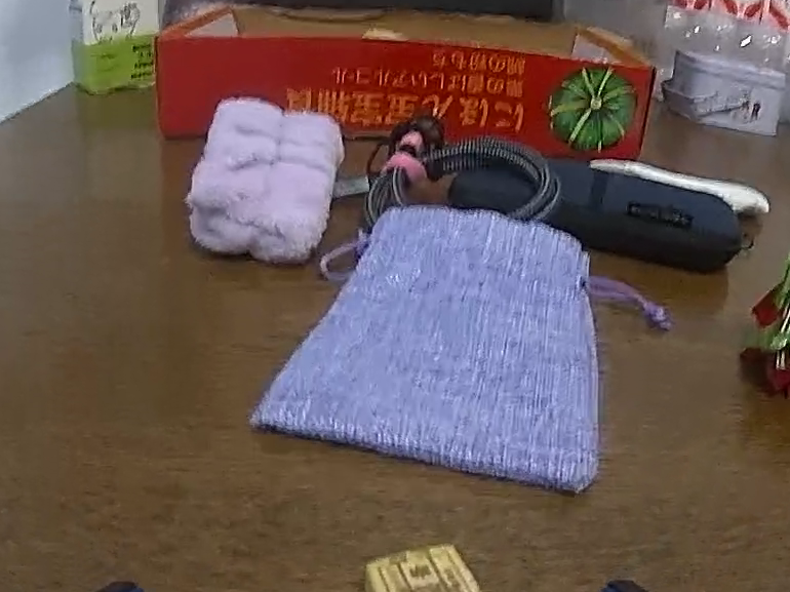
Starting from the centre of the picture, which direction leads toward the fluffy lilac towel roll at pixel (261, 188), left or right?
Left.
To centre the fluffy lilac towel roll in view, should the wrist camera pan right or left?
Left.
